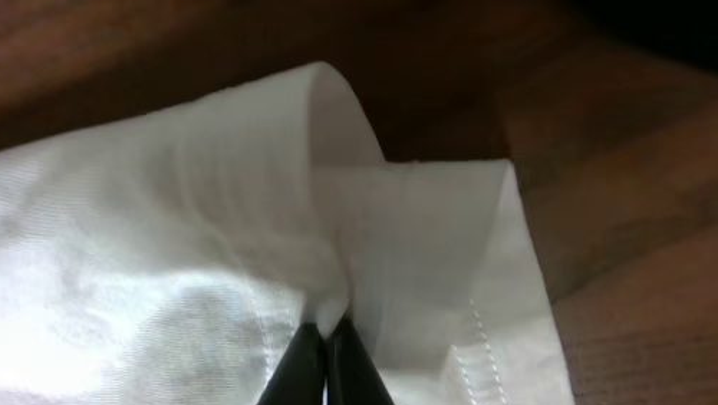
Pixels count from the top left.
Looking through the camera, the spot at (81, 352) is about ninety-seven millimetres away.
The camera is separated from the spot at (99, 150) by seventy-nine millimetres.
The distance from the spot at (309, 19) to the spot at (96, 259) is sixty millimetres.
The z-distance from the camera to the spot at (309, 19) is seventy-one millimetres.
